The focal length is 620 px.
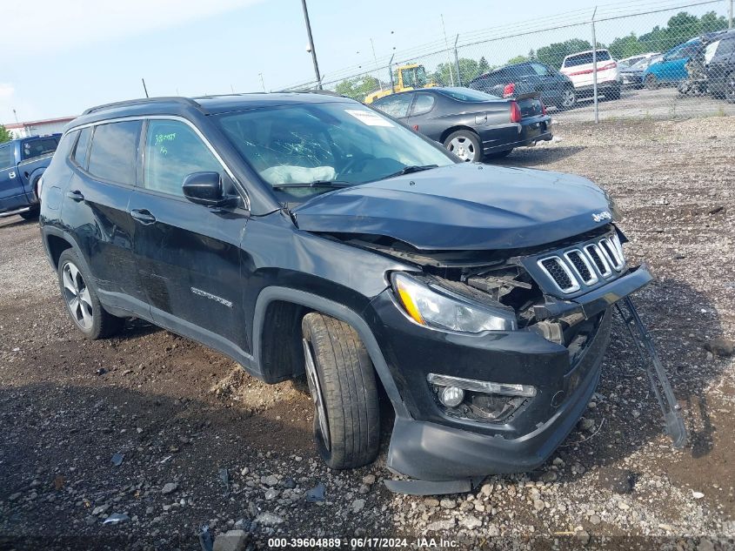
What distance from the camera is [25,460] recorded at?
350 cm

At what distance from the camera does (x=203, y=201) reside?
3170mm

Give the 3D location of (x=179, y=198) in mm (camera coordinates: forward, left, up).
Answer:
(3574, 1089, 444)

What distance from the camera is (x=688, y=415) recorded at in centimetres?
309

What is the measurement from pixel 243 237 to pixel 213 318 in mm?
631

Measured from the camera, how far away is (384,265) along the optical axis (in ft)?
8.25

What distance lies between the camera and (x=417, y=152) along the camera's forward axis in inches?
157

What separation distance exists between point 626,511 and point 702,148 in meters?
9.25

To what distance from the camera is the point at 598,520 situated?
253 cm

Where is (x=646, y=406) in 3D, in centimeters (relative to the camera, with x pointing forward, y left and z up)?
(324, -147, -69)

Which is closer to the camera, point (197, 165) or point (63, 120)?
point (197, 165)

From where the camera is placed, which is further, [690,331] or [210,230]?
[690,331]

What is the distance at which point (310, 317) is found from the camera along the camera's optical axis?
2.90 m

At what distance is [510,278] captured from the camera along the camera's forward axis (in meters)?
2.47

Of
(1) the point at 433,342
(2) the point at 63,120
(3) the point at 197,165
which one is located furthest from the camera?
(2) the point at 63,120

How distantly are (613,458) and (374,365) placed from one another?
124 cm

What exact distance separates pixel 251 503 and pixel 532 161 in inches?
387

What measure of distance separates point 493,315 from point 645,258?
3563mm

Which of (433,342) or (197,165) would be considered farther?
(197,165)

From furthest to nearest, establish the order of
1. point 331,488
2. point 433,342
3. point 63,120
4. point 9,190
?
point 63,120 → point 9,190 → point 331,488 → point 433,342

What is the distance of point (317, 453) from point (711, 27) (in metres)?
14.4

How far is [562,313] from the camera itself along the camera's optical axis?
242cm

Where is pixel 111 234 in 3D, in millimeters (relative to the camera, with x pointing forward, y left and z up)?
(4156, 1724, 276)
